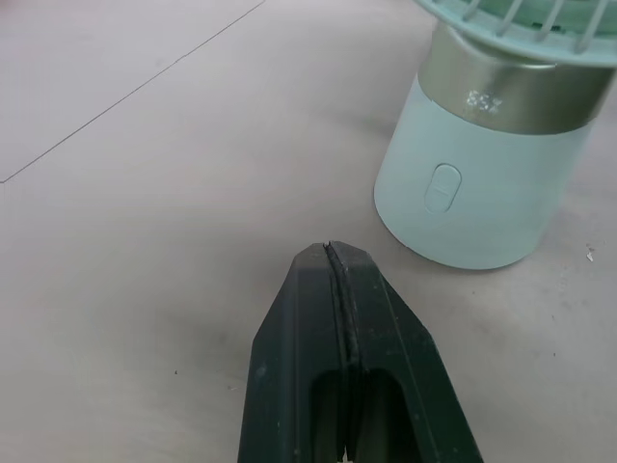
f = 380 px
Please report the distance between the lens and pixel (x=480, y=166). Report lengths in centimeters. 13.0 cm
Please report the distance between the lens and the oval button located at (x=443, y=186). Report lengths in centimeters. 13.9 cm
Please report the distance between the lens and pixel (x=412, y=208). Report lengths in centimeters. 15.5 cm
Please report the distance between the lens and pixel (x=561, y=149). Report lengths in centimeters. 12.6 cm
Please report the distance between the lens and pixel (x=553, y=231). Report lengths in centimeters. 17.4 cm
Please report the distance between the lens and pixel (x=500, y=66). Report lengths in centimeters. 10.7 cm
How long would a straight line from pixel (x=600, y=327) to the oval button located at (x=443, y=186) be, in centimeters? 8.2 cm
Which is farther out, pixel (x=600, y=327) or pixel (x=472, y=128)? pixel (x=600, y=327)
